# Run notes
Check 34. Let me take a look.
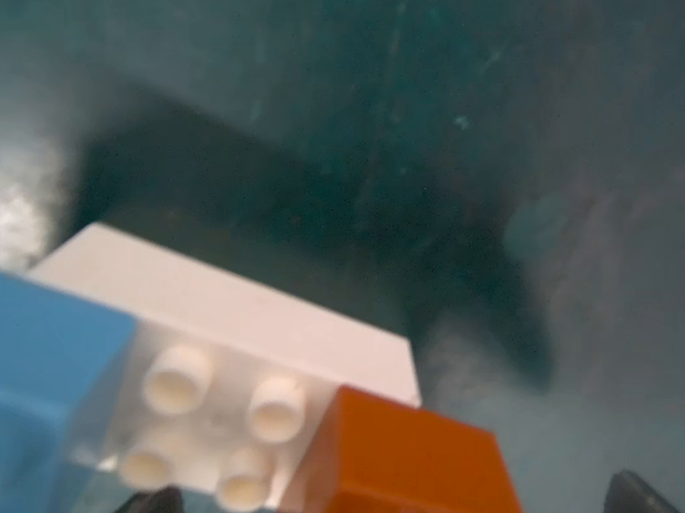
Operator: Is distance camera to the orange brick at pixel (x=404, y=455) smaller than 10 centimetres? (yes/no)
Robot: Yes
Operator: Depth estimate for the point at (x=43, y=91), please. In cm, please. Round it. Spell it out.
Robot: Eight centimetres
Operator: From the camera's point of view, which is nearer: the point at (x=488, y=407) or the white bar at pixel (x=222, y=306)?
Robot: The white bar at pixel (x=222, y=306)
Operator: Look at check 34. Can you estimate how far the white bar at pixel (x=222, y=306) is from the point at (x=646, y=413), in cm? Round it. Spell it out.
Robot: Eleven centimetres
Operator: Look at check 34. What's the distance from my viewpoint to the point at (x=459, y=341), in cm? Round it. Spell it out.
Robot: Ten centimetres
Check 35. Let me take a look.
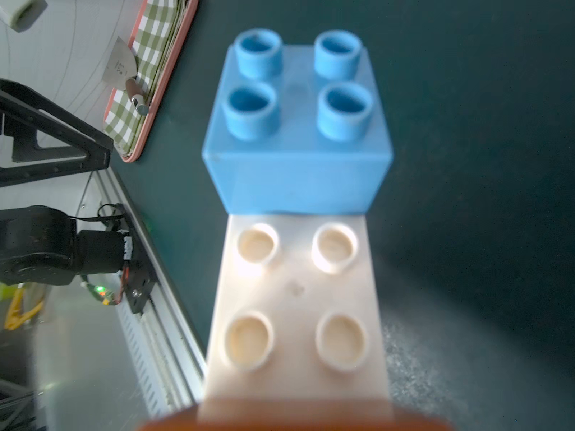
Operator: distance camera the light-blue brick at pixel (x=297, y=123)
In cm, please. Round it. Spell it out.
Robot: Six centimetres
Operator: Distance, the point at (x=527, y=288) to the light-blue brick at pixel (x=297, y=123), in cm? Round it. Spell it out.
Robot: Sixteen centimetres
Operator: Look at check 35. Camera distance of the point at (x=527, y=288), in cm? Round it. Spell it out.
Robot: Thirteen centimetres
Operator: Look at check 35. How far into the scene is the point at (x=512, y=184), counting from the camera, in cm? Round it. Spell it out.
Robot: Fourteen centimetres
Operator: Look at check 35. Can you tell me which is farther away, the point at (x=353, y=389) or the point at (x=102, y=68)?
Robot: The point at (x=102, y=68)
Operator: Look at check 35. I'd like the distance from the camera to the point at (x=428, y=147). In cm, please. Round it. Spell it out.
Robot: Seventeen centimetres
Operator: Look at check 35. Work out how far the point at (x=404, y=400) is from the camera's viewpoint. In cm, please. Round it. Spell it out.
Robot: Sixteen centimetres
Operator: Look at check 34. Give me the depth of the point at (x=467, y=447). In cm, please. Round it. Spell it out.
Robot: Eight centimetres
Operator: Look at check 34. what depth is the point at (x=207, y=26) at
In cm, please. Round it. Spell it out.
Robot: Seven centimetres
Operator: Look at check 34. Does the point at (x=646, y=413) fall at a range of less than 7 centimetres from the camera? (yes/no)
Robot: No
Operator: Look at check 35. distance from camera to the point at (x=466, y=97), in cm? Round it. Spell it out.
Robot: Sixteen centimetres
